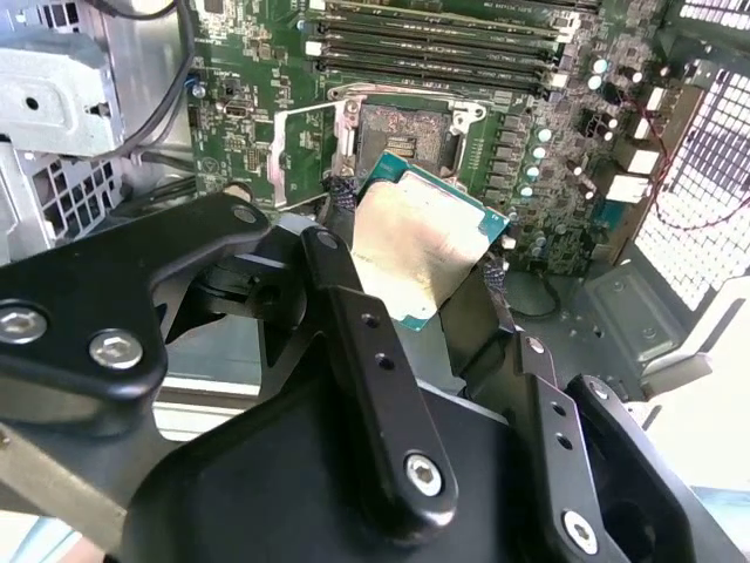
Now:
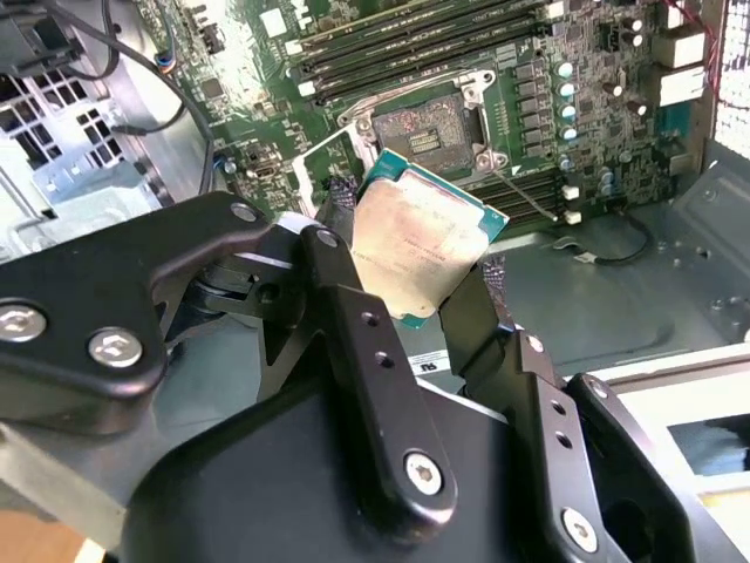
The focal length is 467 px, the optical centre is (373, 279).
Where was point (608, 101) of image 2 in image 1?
[566, 176]
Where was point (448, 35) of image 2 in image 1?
[460, 60]
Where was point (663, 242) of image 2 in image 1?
[567, 312]
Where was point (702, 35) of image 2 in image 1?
[656, 154]
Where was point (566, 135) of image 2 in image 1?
[523, 191]
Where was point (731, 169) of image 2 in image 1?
[639, 271]
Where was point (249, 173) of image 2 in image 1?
[218, 105]
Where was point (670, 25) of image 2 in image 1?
[636, 135]
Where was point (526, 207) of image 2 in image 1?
hidden
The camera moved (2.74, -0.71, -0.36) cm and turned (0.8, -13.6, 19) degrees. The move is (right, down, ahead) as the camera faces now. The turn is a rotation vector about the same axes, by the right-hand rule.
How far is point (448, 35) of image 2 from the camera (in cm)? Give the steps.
Same point in image 1: (460, 60)
Lens distortion: small
With the camera's turn undone = (460, 60) rotated by (-0.8, 13.6, -19) degrees = (497, 20)
Shift in x = 497 - 448 = 49 px
Pixels from centre = 497 - 373 = 124 px
Depth = (focal length × move right - pixels from centre × move ahead) / shift = (467 × 2.74 - 124 × (-0.36)) / 49 = (1279.58 - (-44.64)) / 49 = 1324.22 / 49 = 27.0 cm
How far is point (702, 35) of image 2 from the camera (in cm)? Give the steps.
Same point in image 1: (656, 154)
Lens distortion: small
With the camera's turn undone = (656, 154) rotated by (-0.8, 13.6, -19) degrees = (761, 17)
Shift in x = 761 - 702 = 59 px
Pixels from centre = 761 - 373 = 388 px
Depth = (focal length × move right - pixels from centre × move ahead) / shift = (467 × 2.74 - 388 × (-0.36)) / 59 = (1279.58 - (-139.68)) / 59 = 1419.26 / 59 = 24.1 cm
